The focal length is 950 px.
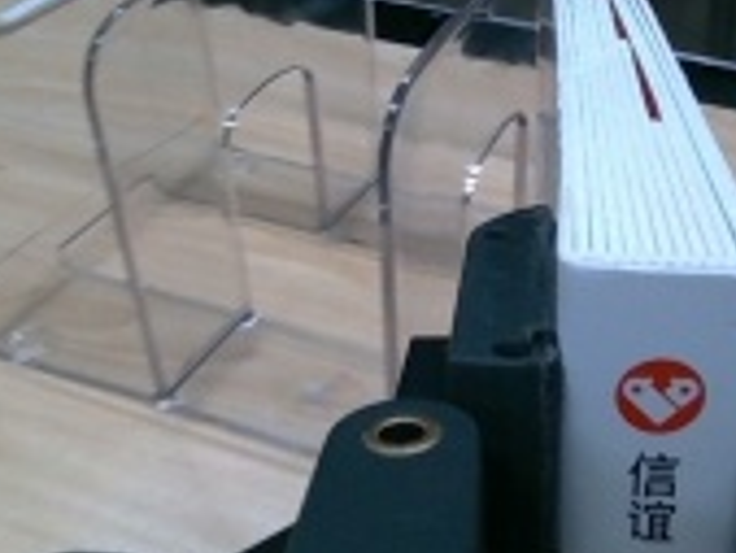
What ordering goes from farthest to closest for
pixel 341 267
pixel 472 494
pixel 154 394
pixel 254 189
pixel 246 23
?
1. pixel 254 189
2. pixel 341 267
3. pixel 154 394
4. pixel 246 23
5. pixel 472 494

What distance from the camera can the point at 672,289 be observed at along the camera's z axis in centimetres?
7.1

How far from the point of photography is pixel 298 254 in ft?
1.224

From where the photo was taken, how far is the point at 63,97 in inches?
13.59

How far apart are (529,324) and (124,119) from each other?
19.5 centimetres

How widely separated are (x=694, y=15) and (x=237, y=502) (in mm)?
200

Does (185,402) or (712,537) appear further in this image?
(185,402)

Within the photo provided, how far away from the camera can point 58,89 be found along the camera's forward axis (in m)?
0.342

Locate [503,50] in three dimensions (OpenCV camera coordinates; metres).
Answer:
(0.038, -0.063, 0.260)

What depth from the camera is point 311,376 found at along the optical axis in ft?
1.040

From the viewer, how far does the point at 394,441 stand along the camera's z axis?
7.3 cm

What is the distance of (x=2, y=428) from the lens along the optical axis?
31.5cm

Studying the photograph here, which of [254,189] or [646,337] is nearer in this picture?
[646,337]

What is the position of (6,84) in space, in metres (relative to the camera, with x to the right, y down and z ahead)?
(-0.111, -0.060, 0.321)

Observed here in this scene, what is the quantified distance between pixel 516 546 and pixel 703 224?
0.103ft

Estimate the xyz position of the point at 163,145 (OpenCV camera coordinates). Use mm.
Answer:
(-54, -36, 272)

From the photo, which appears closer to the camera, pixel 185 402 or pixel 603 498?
pixel 603 498

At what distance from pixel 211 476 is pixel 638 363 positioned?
0.233 metres

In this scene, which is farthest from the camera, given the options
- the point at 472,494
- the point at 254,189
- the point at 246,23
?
the point at 254,189

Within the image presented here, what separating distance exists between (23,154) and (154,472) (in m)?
0.117

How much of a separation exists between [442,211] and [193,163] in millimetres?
80

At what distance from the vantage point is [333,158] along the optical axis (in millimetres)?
360

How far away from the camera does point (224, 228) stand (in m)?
0.310
